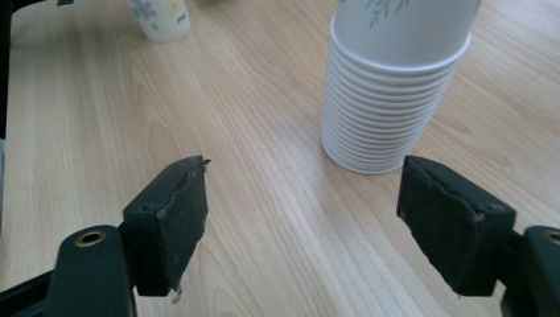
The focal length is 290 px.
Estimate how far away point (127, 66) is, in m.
0.306
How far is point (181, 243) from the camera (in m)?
0.075
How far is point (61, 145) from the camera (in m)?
0.249
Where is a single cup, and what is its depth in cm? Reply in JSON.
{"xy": [159, 16], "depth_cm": 30.4}
